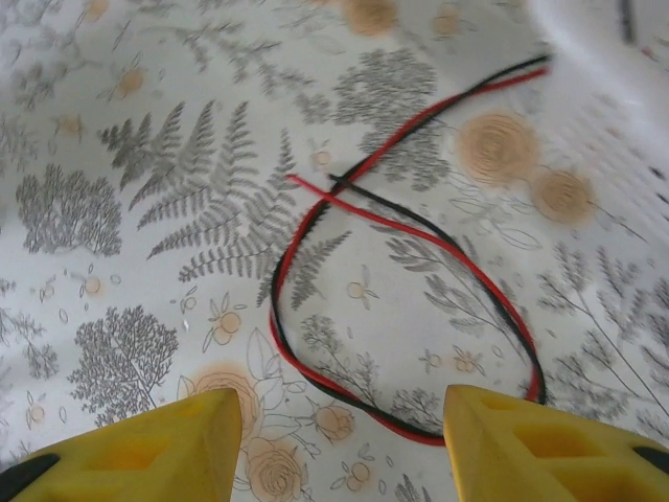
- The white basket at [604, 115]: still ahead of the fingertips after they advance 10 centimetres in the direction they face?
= Yep.
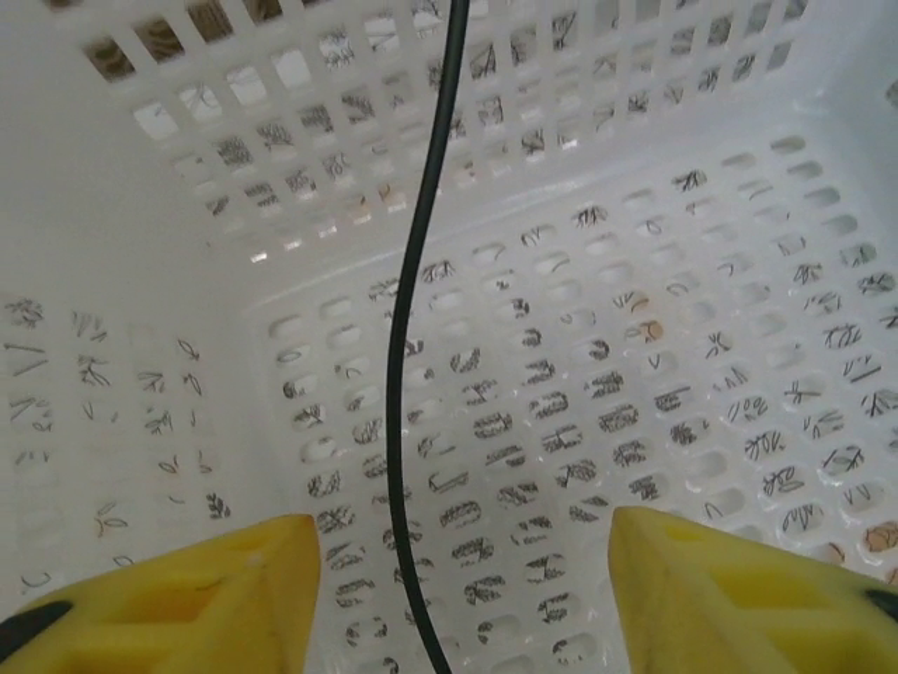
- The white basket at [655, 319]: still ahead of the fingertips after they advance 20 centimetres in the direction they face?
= Nope.
